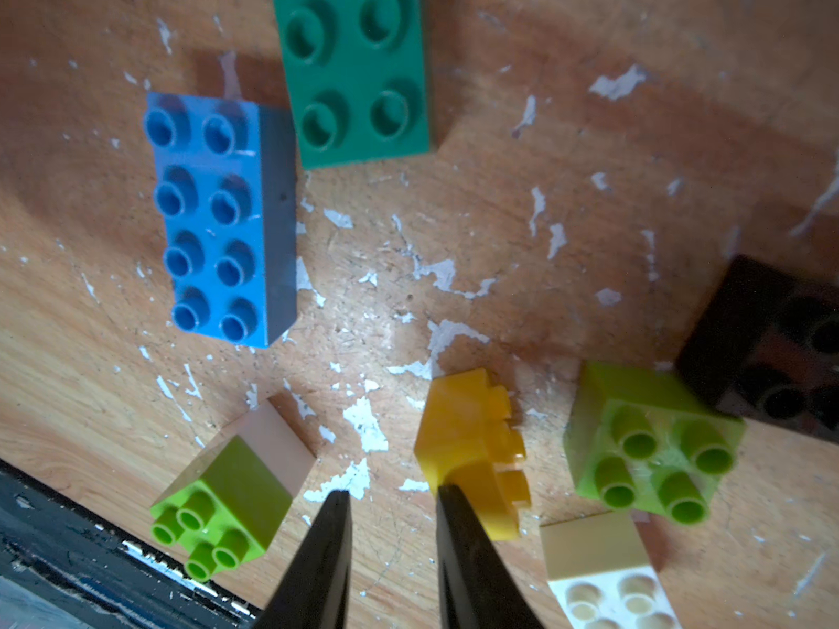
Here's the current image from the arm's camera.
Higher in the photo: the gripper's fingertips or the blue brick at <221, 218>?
The blue brick at <221, 218>

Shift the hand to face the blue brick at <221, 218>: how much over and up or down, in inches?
Left 1.9 in, up 2.5 in

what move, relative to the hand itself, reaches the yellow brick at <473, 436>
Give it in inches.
Right 0.8 in, up 0.8 in, forward 0.1 in

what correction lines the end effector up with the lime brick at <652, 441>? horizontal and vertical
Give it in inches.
Right 2.6 in, up 0.7 in

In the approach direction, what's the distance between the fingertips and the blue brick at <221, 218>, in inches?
1.3 in

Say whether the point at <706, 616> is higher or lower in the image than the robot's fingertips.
Lower

